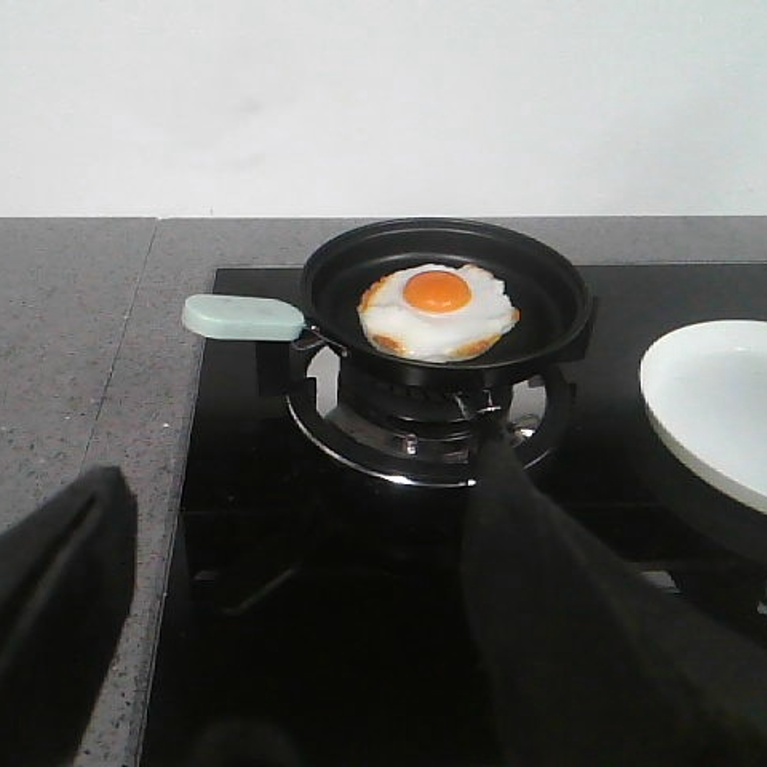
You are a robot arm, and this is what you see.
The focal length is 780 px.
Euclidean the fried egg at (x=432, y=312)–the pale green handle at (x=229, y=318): 134 millimetres
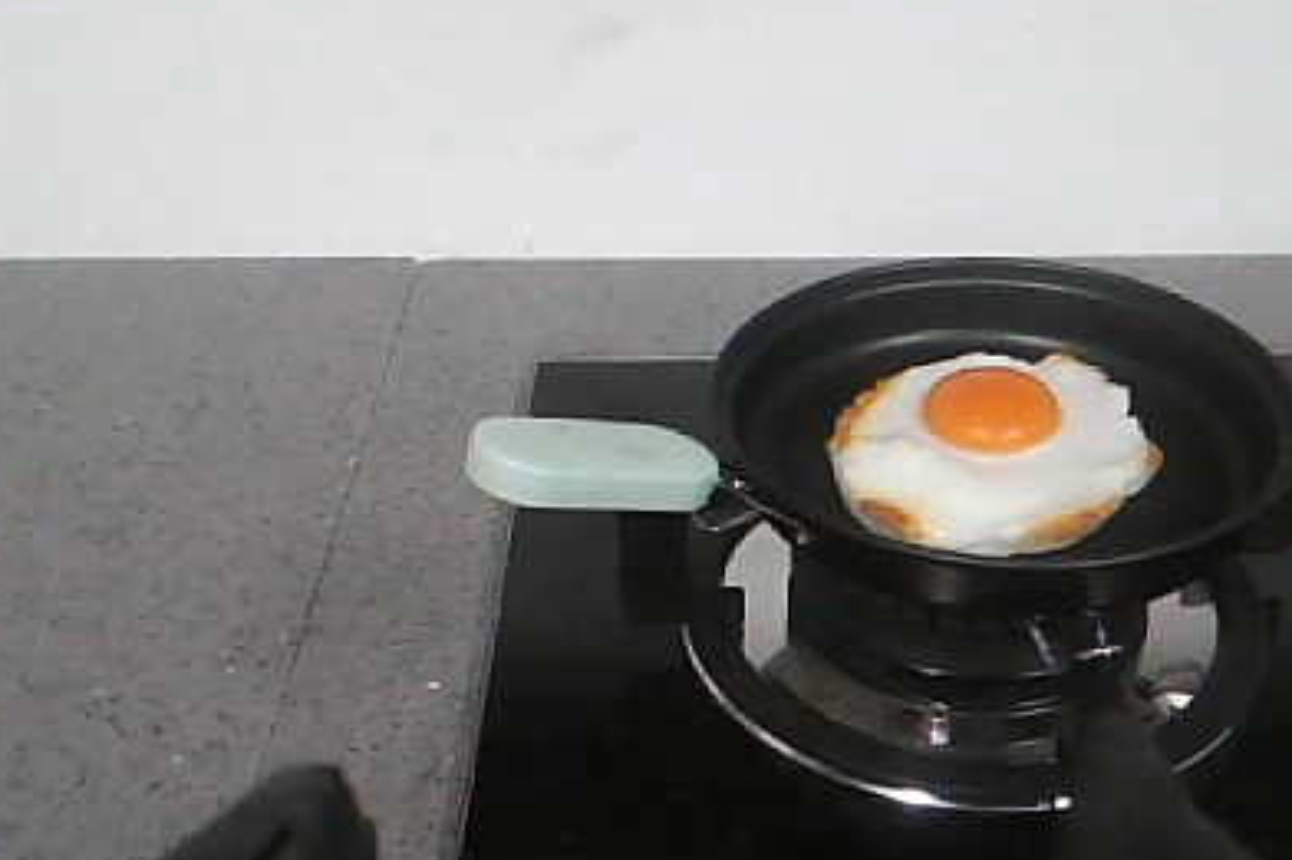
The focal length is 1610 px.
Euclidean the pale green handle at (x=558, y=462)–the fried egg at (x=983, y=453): 135 millimetres
